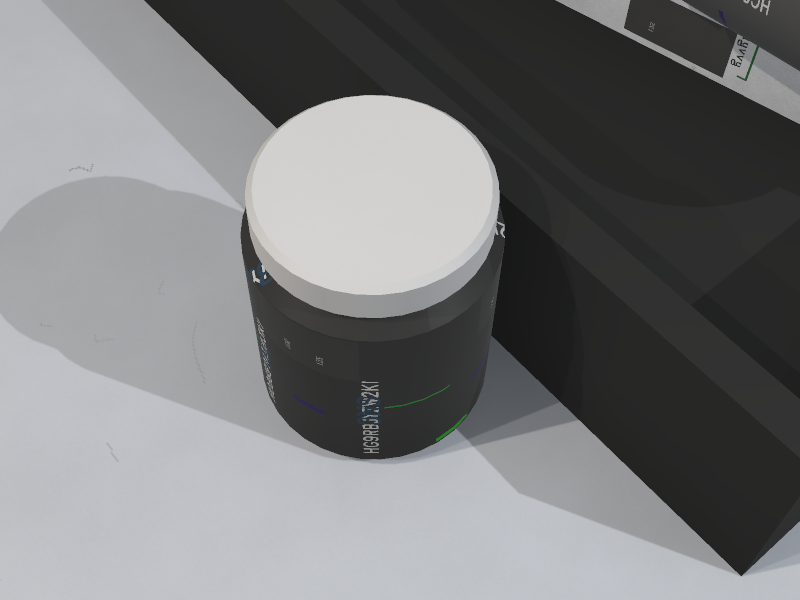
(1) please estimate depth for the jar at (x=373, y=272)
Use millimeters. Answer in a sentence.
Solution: Measured from the camera, the jar at (x=373, y=272) is 301 millimeters away.
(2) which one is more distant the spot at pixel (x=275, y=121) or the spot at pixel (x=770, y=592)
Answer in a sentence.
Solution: Of the pair the spot at pixel (x=275, y=121) and the spot at pixel (x=770, y=592), the one farther out is the spot at pixel (x=275, y=121).
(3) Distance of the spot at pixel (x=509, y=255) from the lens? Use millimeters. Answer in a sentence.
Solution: The spot at pixel (x=509, y=255) appears at a camera distance of 363 millimeters.
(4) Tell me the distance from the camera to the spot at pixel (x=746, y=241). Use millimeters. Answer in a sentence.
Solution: The camera depth at the spot at pixel (x=746, y=241) is 426 millimeters.
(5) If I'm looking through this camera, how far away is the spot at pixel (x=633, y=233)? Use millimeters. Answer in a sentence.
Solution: Judging by eye, the spot at pixel (x=633, y=233) is 428 millimeters from the camera.
